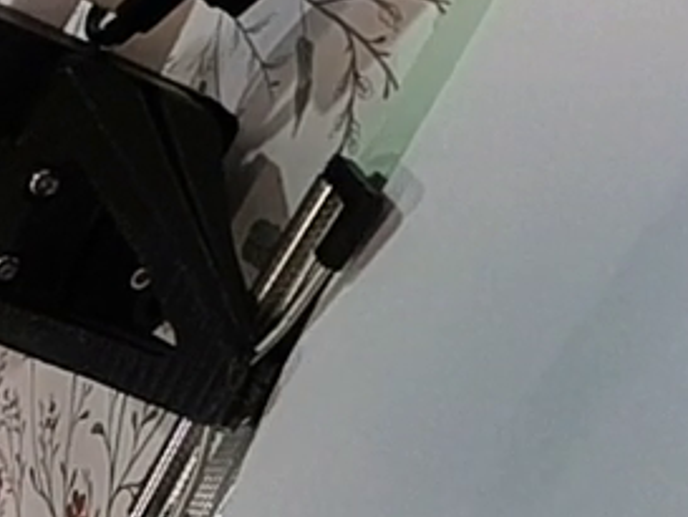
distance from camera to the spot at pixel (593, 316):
0.129 m
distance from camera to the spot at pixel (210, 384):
0.156 m
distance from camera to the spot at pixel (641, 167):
0.131 m
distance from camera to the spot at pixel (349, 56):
0.214 m
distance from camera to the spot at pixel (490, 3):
0.176 m
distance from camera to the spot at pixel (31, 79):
0.174 m
